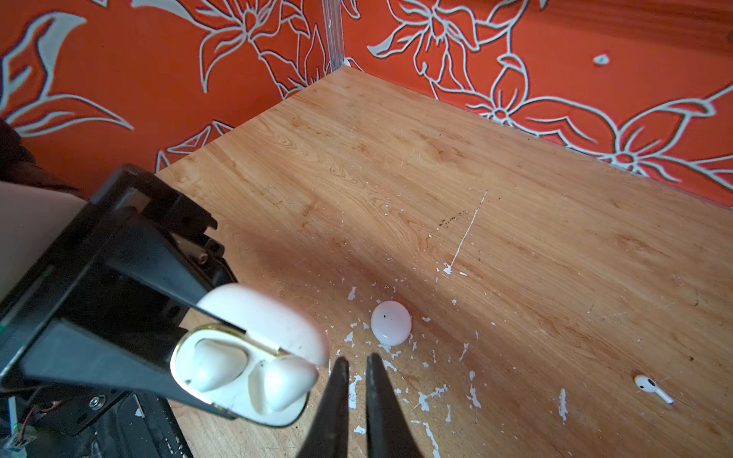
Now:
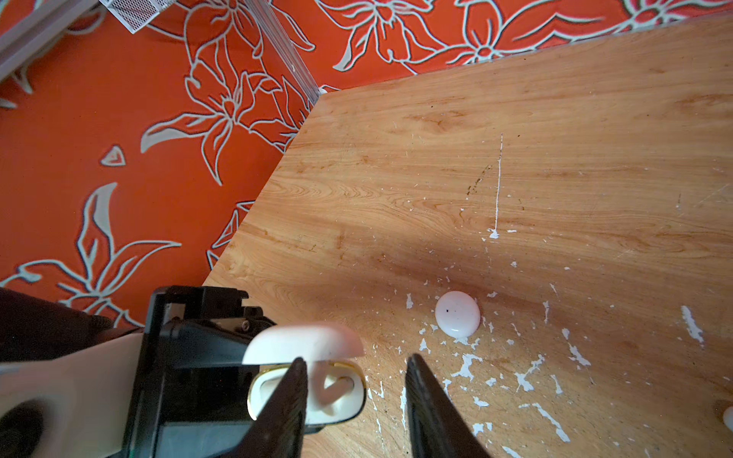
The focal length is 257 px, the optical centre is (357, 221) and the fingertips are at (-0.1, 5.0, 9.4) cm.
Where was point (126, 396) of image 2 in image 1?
[28, 261]
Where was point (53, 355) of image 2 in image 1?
out of view
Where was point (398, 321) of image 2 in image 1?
[335, 307]
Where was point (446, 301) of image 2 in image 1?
[385, 308]
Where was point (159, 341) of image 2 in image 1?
[101, 221]
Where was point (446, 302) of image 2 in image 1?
[385, 308]
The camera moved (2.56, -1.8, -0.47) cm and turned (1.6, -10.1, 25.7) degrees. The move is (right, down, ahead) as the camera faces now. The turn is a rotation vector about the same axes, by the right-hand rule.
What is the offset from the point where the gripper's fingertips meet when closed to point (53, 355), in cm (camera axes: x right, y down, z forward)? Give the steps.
Same point in image 1: out of view, so can't triangulate
Depth by eye: about 15.0 cm
Right of the camera: about -17.8 cm
Down from the camera: about 7.4 cm
From the fingertips = (right, down, depth) - fingertips = (-17.8, 7.4, 15.0) - (-0.1, 5.0, 9.4) = (-17.7, 2.4, 5.6) cm
Between the fingers? no
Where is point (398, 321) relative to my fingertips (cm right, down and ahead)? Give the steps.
Same point in image 1: (335, 307)
Lens distortion: small, but non-square pixels can throw off triangulation
Depth by eye: about 34.3 cm
Right of the camera: about 5.5 cm
Down from the camera: about 12.6 cm
From the fingertips = (right, down, depth) - fingertips = (5.5, 12.6, 34.3) - (-0.1, 5.0, 9.4) = (5.6, 7.6, 24.9) cm
Between the fingers? no
